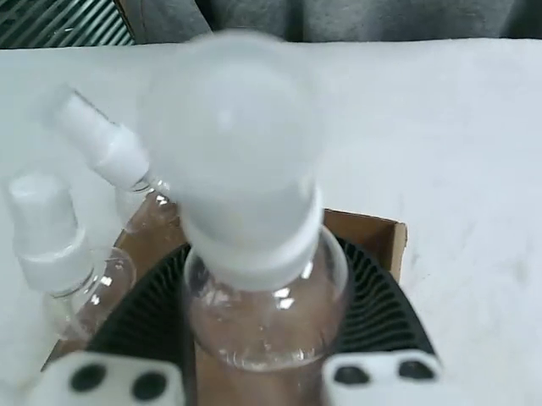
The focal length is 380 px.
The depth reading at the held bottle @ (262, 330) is 10 centimeters.
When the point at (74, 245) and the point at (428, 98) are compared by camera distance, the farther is the point at (428, 98).
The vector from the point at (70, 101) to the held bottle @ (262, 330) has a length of 11 centimeters.
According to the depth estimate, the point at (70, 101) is 14 centimeters from the camera.
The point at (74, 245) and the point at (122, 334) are 6 centimeters apart.
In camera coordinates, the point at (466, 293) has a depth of 23 centimeters.
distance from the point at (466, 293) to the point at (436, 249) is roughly 3 centimeters
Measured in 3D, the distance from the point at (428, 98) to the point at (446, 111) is 2 centimeters.
